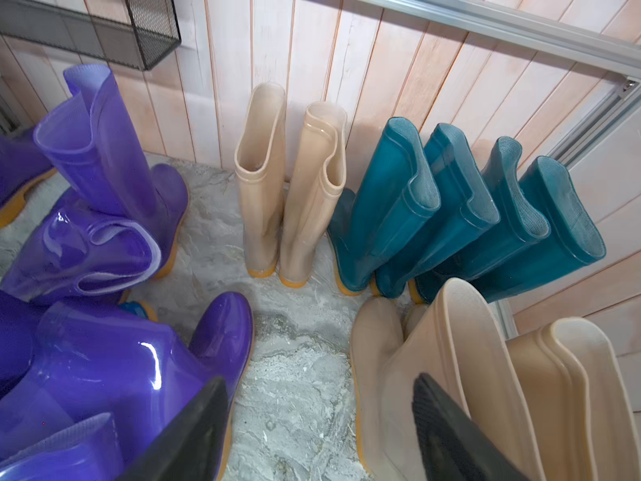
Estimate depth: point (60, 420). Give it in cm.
About 26.5 centimeters from the camera.
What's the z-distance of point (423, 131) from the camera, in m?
I'd say 0.547 meters.
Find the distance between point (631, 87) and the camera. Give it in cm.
Its depth is about 41.9 centimeters.
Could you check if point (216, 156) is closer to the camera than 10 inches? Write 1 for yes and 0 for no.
0
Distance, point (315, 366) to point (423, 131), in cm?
Straight line: 46.8 centimeters.
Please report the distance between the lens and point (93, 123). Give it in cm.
Somewhere near 27.5 centimeters.
